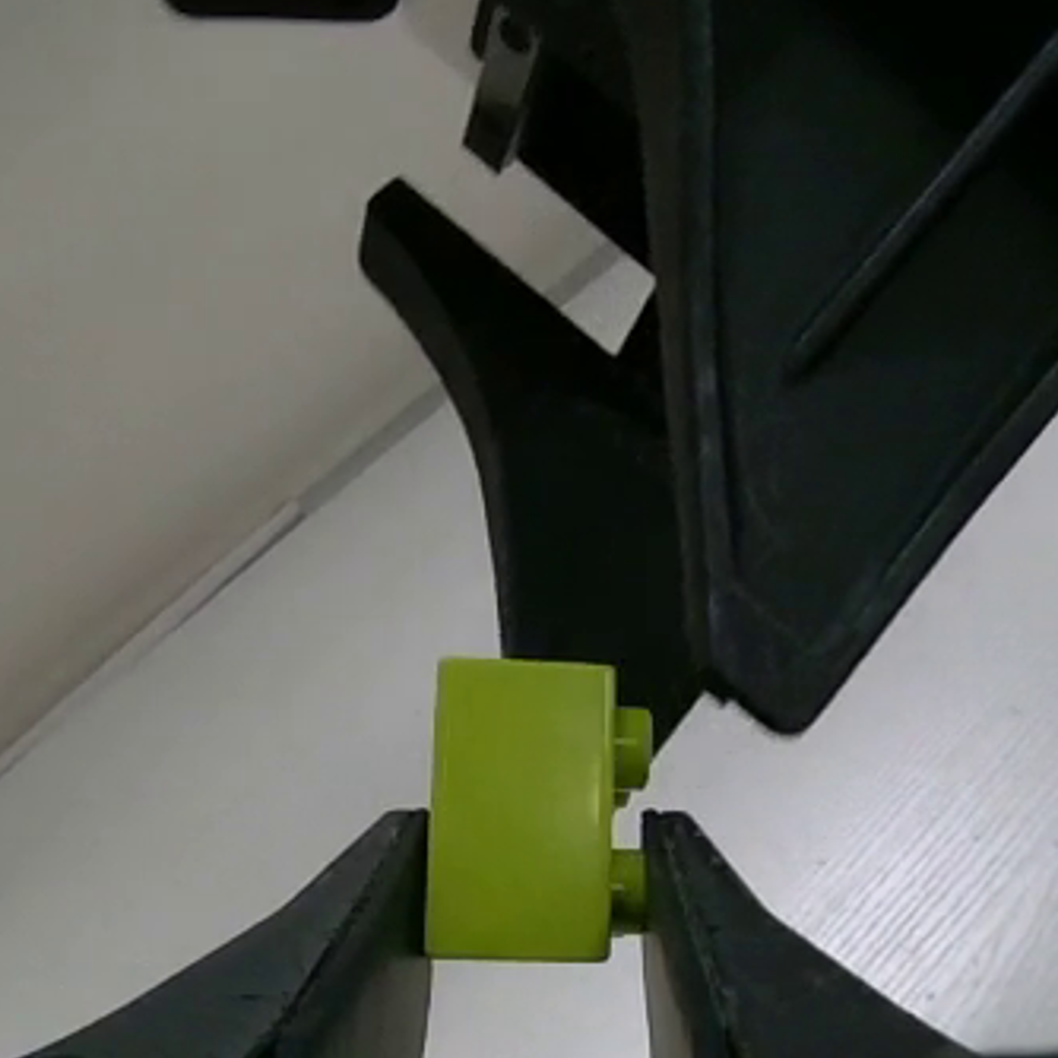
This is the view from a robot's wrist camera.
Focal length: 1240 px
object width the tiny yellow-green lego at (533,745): 2 centimeters
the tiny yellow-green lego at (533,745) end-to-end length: 3 centimeters
